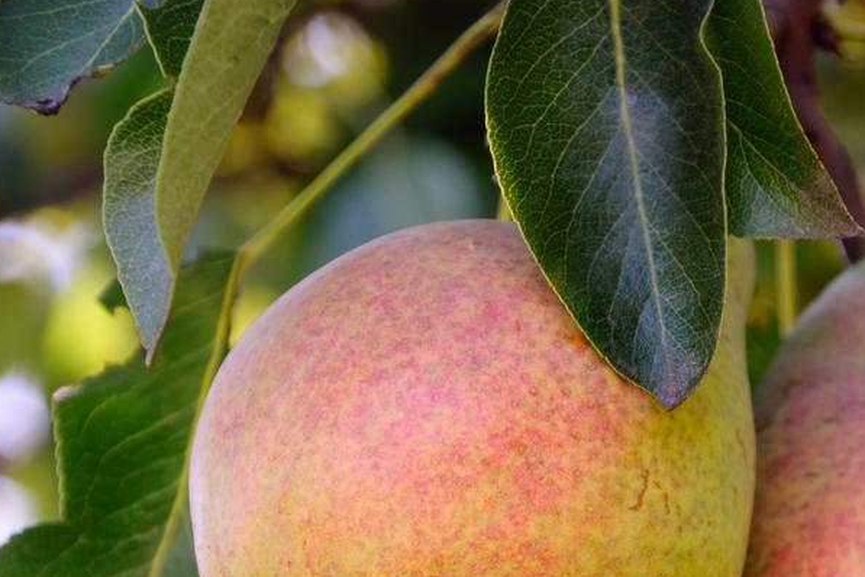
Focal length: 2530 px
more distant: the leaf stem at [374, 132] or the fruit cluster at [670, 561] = leaf stem
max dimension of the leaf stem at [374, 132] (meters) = 0.057
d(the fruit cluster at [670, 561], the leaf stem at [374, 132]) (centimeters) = 10.1
